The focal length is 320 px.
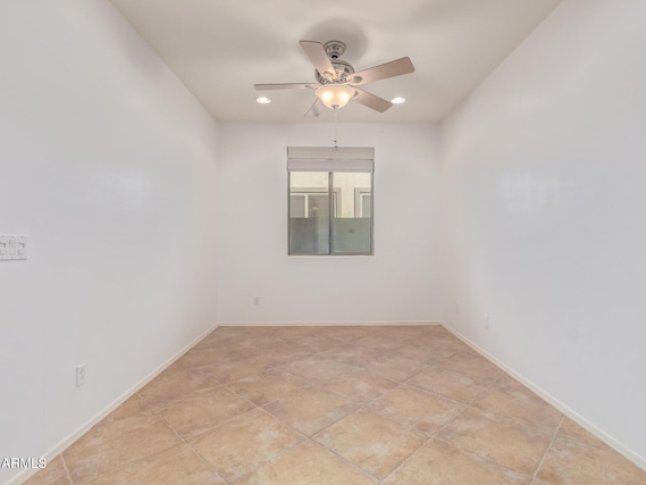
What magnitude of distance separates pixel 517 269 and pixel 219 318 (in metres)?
3.55

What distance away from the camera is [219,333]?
13.2ft

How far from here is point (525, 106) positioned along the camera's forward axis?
8.26ft

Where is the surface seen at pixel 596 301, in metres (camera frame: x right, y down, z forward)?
(1.59, 0.34, 1.84)

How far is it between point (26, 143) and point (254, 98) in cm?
243

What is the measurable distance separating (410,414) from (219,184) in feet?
11.7

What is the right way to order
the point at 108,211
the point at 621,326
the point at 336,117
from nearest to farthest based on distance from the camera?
the point at 621,326
the point at 108,211
the point at 336,117

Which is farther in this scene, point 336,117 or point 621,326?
point 336,117

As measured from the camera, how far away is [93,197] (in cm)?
200

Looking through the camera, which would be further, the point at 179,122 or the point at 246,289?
the point at 246,289

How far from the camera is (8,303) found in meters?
1.47

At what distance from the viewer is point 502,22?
231 cm

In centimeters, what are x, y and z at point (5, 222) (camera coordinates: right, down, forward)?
(-141, -9, 146)

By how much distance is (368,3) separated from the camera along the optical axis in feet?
7.08

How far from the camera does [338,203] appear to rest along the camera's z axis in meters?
4.53

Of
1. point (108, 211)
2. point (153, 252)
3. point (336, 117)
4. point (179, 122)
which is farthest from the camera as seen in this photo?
point (336, 117)

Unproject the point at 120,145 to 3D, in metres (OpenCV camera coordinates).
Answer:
(-1.40, -0.67, 2.26)

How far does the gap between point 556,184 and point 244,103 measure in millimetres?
3207

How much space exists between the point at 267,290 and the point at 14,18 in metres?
3.40

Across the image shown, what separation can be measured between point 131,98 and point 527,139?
9.88ft

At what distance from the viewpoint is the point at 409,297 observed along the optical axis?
4.39 metres

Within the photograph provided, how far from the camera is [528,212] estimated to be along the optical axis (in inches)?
97.2

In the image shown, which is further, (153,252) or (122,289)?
(153,252)
